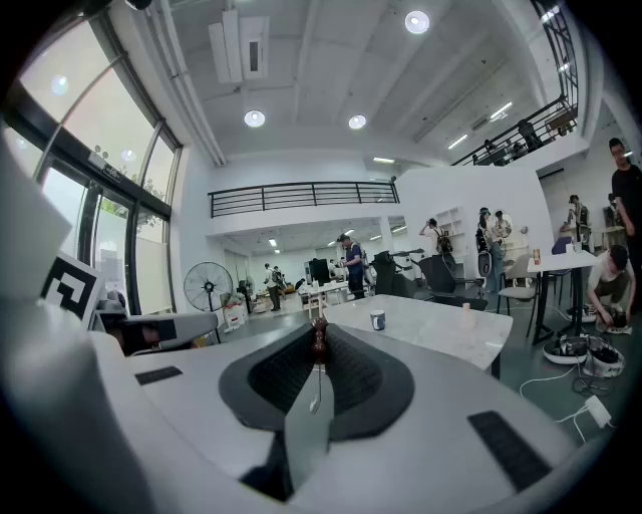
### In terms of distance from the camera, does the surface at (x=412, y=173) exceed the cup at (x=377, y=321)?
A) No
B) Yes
B

